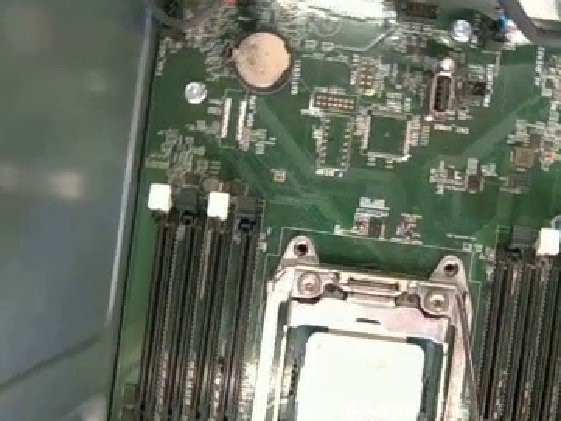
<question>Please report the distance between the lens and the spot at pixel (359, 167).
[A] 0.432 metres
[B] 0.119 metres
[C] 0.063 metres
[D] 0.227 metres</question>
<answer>[D]</answer>
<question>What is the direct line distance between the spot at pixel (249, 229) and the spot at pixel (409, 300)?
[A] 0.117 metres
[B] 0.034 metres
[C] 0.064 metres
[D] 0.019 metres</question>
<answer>[C]</answer>
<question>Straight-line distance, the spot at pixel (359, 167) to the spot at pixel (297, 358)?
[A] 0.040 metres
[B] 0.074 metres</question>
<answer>[B]</answer>
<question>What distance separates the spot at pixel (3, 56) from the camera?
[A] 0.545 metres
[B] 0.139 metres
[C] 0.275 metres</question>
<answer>[B]</answer>
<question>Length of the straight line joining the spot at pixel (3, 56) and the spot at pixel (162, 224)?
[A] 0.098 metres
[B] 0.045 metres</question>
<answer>[A]</answer>
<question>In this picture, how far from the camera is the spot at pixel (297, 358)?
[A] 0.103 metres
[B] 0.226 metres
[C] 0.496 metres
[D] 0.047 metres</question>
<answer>[B]</answer>
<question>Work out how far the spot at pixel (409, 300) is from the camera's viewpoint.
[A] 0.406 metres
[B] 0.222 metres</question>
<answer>[B]</answer>
